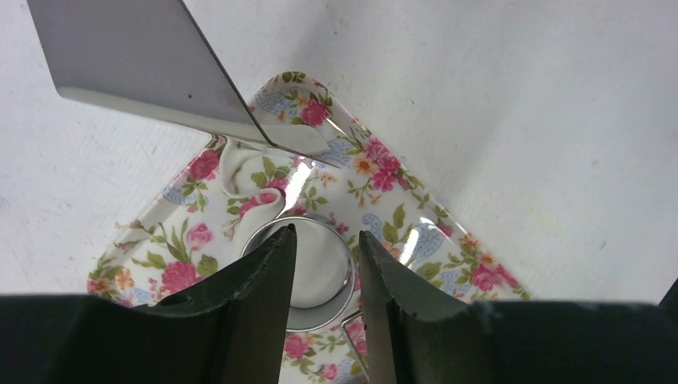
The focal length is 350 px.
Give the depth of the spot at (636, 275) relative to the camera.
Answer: 0.238 meters.
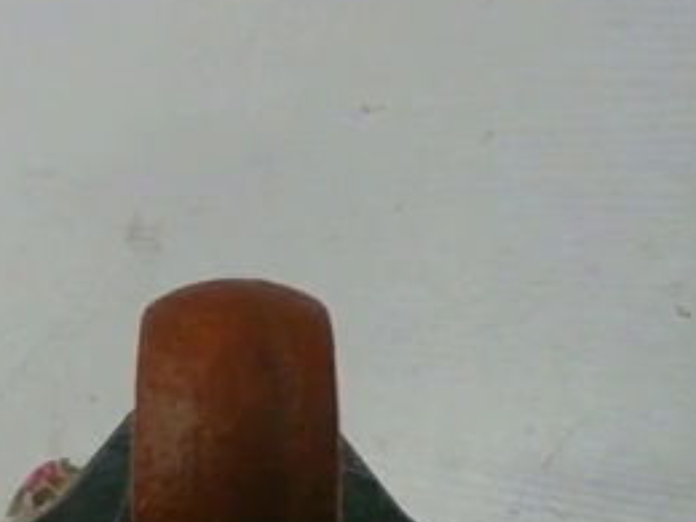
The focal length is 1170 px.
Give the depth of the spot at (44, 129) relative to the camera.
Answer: 0.498 meters.
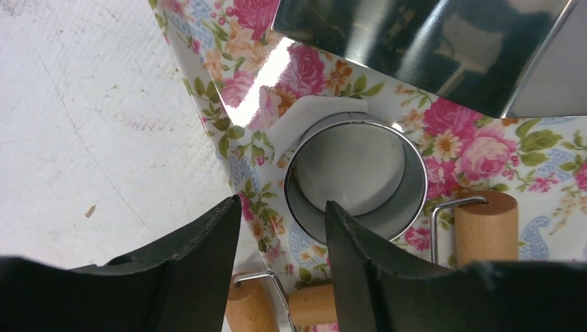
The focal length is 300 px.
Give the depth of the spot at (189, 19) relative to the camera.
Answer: 0.160 meters.
